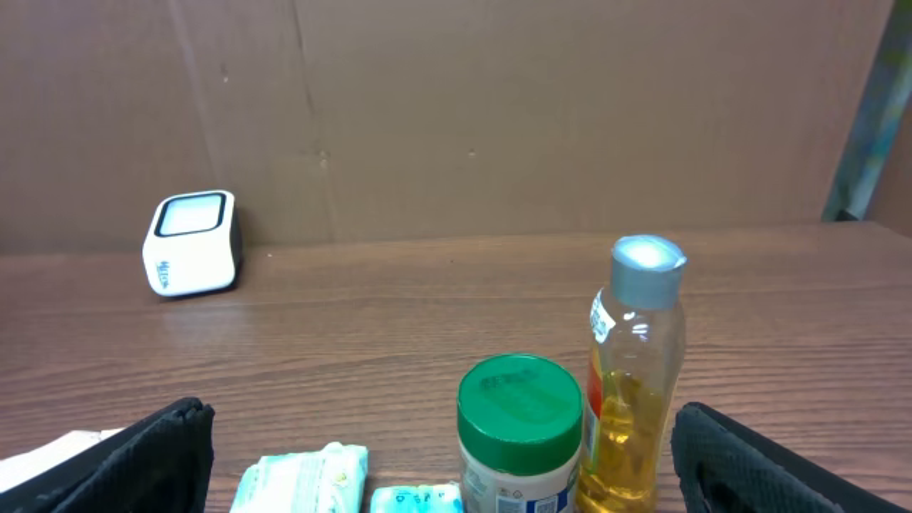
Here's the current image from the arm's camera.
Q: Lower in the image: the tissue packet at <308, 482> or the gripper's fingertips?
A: the tissue packet at <308, 482>
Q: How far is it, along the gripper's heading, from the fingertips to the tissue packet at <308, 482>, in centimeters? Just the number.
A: 10.9
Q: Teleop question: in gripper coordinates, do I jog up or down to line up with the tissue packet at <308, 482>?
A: down
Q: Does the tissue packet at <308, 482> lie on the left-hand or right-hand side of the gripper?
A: left
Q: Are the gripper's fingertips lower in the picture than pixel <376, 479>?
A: no
